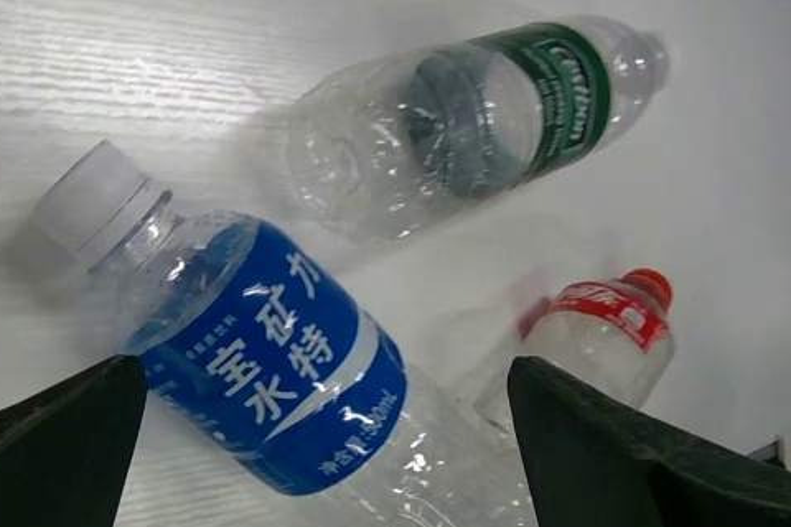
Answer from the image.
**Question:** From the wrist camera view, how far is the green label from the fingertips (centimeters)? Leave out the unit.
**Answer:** 16.6

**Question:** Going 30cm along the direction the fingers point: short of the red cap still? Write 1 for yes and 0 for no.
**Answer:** 0

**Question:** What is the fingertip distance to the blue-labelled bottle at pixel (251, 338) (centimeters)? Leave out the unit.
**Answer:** 2.9

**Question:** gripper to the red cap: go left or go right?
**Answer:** right

